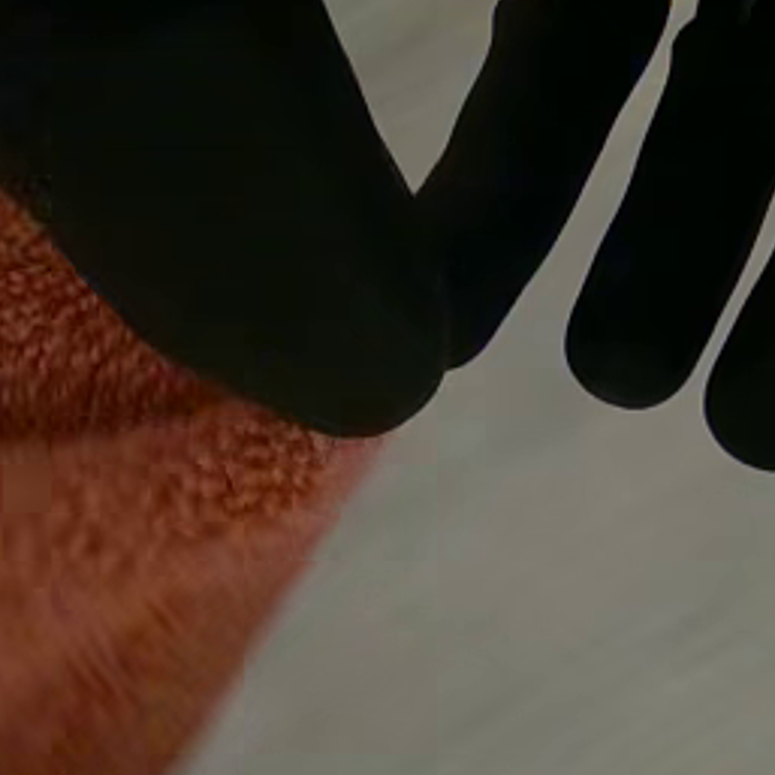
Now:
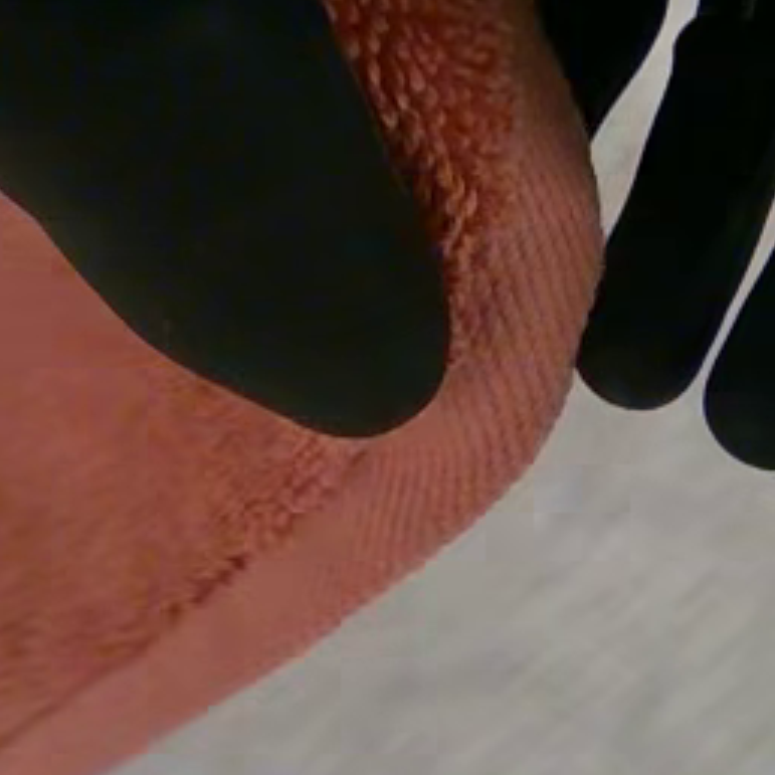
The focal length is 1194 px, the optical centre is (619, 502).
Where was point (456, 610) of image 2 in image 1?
[597, 659]
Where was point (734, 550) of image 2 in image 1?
out of view
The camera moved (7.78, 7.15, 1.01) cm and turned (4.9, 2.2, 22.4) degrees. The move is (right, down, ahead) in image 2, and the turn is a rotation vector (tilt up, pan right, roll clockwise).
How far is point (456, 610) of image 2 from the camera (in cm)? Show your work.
In image 1: (597, 659)
Lens distortion: small
With the camera's turn undone = (597, 659) rotated by (-4.9, -2.2, -22.4) degrees = (634, 767)
Parallax in x = 634 - 456 = 178 px
Pixels from centre = 634 - 619 = 15 px
Depth = (focal length · move right - pixels from centre · move ahead) / parallax = (1194 · 7.78 - 15 · 1.01) / 178 = (9289.32 - 15.15) / 178 = 9274.17 / 178 = 52.1 cm
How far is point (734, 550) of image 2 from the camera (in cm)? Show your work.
In image 1: out of view, so can't triangulate
Depth by eye ≈ 53.5 cm
